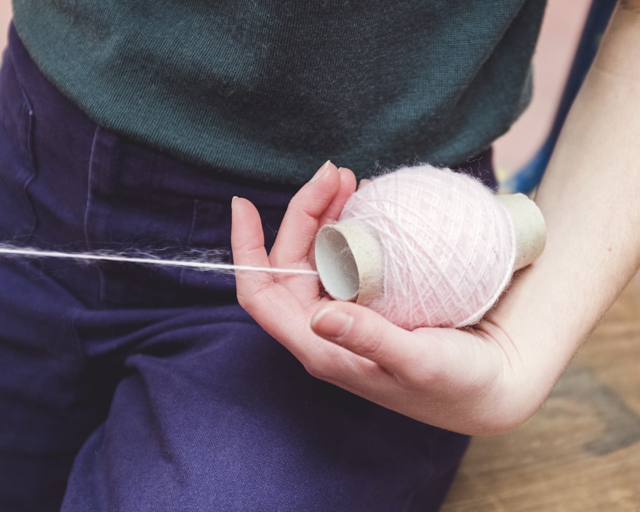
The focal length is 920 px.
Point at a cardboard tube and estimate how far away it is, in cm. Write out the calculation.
Pixel: (365, 251)
Endpoints: (317, 267), (543, 224)
Apparent size = sqrt((543 - 317)^2 + (267 - 224)^2) = 230 px
True size ≈ 9.7 cm
Depth = focal length * true size / apparent size = 920 * 9.7 / 230 = 38.8 cm
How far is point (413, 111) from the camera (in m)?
0.433
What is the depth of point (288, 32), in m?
0.396
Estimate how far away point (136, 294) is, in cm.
45.0
